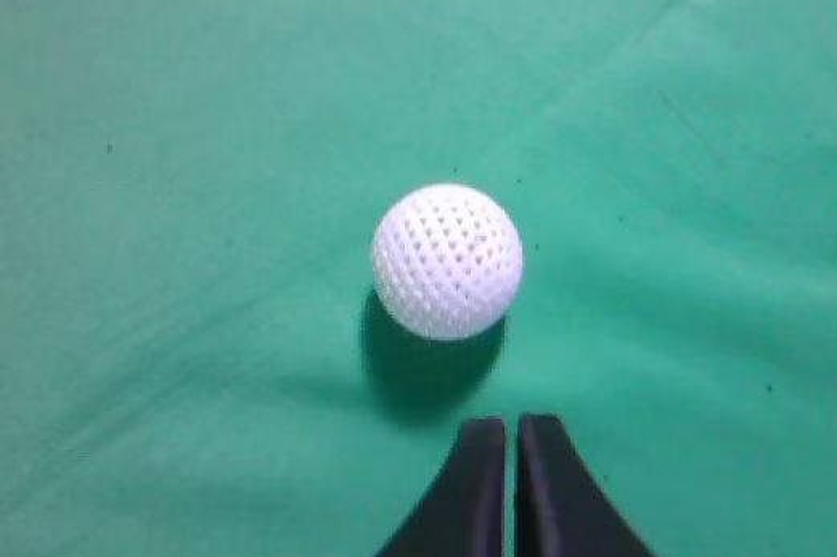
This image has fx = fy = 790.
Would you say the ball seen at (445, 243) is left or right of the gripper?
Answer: Left
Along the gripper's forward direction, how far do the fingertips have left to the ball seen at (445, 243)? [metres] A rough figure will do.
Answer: About 0.08 m
